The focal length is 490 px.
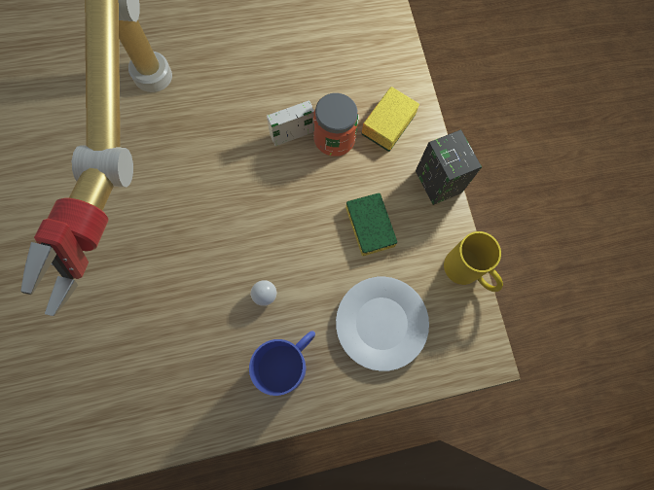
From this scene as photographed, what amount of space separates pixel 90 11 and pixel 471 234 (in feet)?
2.10

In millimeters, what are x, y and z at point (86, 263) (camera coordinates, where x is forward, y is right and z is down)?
(694, -326, 26)

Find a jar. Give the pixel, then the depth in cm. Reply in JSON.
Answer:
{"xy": [335, 123], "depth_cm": 83.3}

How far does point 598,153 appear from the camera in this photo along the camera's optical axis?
6.087ft

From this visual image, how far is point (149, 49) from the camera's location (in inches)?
34.51

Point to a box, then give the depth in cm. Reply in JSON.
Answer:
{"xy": [447, 166], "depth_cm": 79.7}

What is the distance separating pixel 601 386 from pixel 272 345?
1.36 meters

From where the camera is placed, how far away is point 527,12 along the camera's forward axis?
203.1 centimetres

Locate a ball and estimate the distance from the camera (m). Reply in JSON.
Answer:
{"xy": [263, 293], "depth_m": 0.810}

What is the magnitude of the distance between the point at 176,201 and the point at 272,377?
35.5 centimetres

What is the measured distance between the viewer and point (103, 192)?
2.207 ft

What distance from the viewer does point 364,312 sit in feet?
2.76

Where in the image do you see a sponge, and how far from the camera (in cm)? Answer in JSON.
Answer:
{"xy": [371, 224], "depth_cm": 86.3}

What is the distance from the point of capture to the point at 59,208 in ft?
2.08

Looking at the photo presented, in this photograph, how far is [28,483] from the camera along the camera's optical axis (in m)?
0.77

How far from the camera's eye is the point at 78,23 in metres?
0.99

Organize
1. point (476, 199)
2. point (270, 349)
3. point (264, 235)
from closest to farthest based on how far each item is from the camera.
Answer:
point (270, 349) < point (264, 235) < point (476, 199)

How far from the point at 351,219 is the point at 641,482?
145.4cm

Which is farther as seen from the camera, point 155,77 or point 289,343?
point 155,77

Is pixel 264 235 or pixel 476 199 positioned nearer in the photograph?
pixel 264 235

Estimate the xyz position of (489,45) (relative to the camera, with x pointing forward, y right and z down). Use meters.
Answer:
(1.978, 0.674, -0.830)
